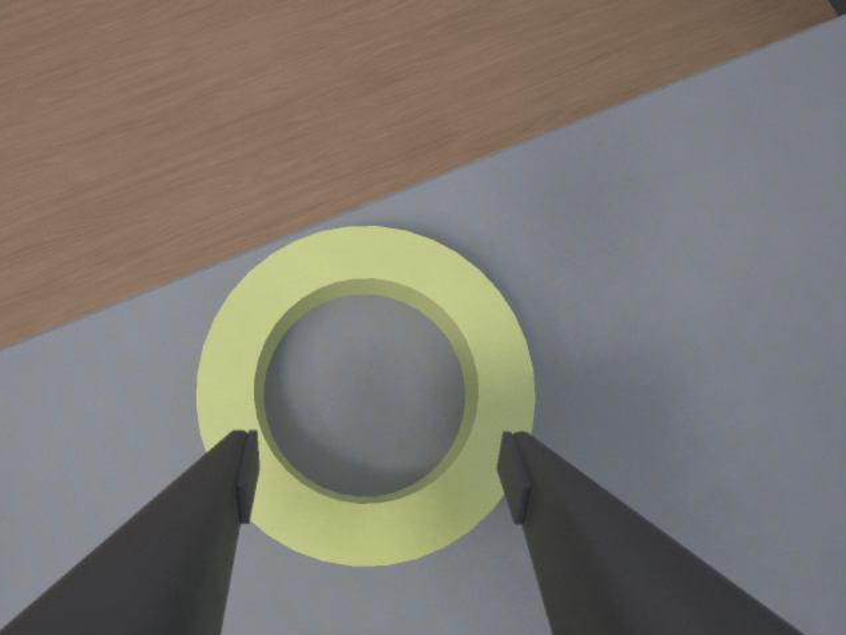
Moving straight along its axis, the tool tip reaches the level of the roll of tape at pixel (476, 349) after 2.6 in.
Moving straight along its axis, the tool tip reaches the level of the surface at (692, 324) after 3.7 in.
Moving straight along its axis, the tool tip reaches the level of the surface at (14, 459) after 2.5 in.
